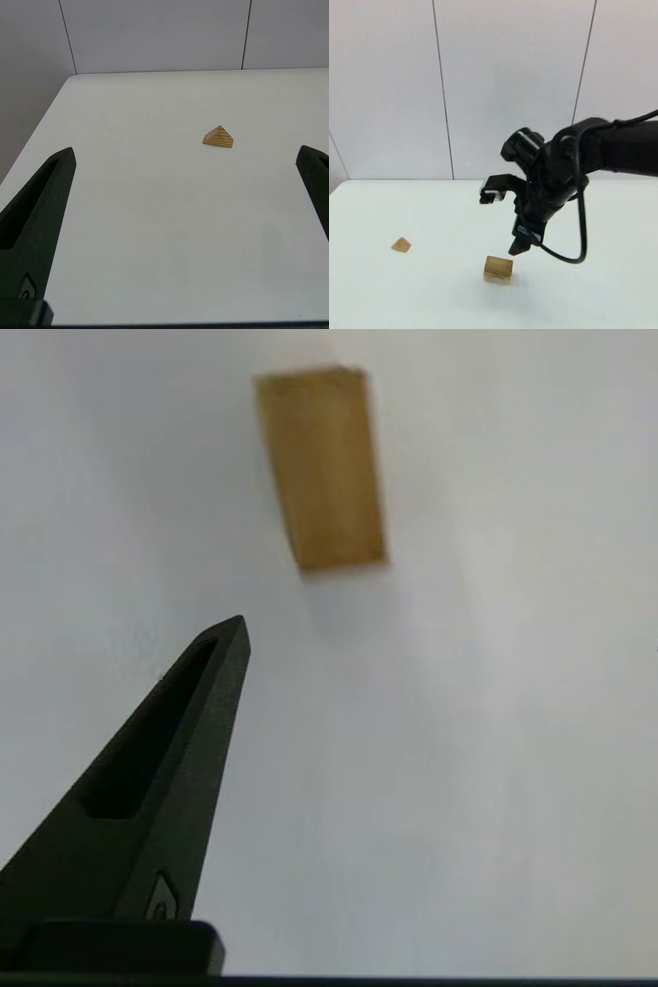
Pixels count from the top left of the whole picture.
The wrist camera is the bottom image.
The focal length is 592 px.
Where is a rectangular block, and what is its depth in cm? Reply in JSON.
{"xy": [321, 466], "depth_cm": 18.7}
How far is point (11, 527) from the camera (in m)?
0.223
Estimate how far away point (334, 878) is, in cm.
29.7
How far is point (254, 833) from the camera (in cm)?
28.2
